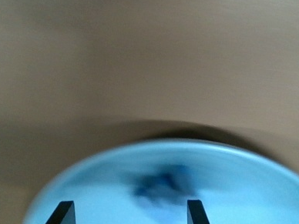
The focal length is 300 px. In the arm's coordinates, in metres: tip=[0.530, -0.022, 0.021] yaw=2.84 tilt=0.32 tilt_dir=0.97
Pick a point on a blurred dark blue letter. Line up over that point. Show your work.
Blurred dark blue letter: at (160, 187)
Where the gripper would land: (135, 190)
Offset right in the image ~ 0.015 m
Offset up in the image ~ 0.003 m
Image right, in the arm's axes = (cos(yaw), sin(yaw)) = (cos(2.84), sin(2.84)) = (-0.955, 0.297)
Image up, in the arm's axes = (-sin(yaw), cos(yaw)) = (-0.297, -0.955)
Move = offset right * image right + offset up * image up = 0.015 * (-0.955, 0.297) + 0.003 * (-0.297, -0.955) = (-0.015, 0.002) m
Target = tip + move = (0.530, -0.022) + (-0.015, 0.002) = (0.515, -0.020) m
Length of the move = sqrt((-0.015)**2 + 0.002**2) = 0.015 m
Lined up already (within 0.02 m)? 0.015 < 0.02, so yes
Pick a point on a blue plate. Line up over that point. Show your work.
Blue plate: at (272, 210)
Where the gripper would land: (135, 190)
Offset right in the image ~ 0.081 m
Offset up in the image ~ -0.009 m
Image right, in the arm's axes = (cos(yaw), sin(yaw)) = (cos(2.84), sin(2.84)) = (-0.955, 0.297)
Image up, in the arm's axes = (-sin(yaw), cos(yaw)) = (-0.297, -0.955)
Move = offset right * image right + offset up * image up = 0.081 * (-0.955, 0.297) + (-0.009) * (-0.297, -0.955) = (-0.075, 0.033) m
Target = tip + move = (0.530, -0.022) + (-0.075, 0.033) = (0.455, 0.011) m
Length of the move = sqrt((-0.075)**2 + 0.033**2) = 0.082 m
Lined up already (within 0.02 m)? 0.082 >= 0.02, so no
